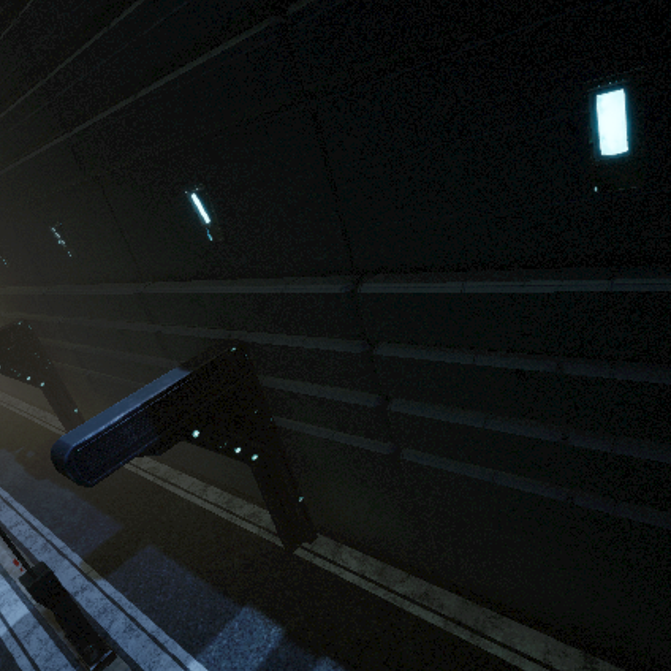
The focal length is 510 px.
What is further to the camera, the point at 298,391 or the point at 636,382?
the point at 298,391

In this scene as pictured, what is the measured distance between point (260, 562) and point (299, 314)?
6.12 meters

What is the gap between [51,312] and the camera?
50.4ft

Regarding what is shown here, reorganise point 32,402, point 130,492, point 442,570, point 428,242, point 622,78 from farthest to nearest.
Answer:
point 32,402
point 130,492
point 442,570
point 428,242
point 622,78

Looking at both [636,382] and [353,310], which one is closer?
[636,382]

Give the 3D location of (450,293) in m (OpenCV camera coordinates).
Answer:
(1.33, -0.46, 6.01)

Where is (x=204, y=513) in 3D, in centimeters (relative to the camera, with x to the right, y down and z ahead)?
(-343, 469, 1280)

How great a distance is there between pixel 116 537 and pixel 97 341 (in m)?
5.39

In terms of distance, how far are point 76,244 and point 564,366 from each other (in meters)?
11.4

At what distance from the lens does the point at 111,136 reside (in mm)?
8931

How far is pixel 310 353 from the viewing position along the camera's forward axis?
818 cm

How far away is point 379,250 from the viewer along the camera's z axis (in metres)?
6.67

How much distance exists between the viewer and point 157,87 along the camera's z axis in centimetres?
761

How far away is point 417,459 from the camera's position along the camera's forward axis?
305 inches

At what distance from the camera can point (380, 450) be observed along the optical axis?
8.22m

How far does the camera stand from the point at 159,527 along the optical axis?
12746mm

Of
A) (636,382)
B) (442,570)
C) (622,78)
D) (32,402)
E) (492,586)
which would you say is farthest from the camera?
(32,402)

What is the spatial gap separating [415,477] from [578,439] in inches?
110

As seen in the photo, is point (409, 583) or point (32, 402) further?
point (32, 402)

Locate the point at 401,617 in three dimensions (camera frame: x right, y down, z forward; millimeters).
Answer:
(1169, 5038, 8624)

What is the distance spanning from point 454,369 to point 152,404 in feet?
15.5

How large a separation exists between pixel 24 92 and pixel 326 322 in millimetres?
8310

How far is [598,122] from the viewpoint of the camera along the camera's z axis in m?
4.50
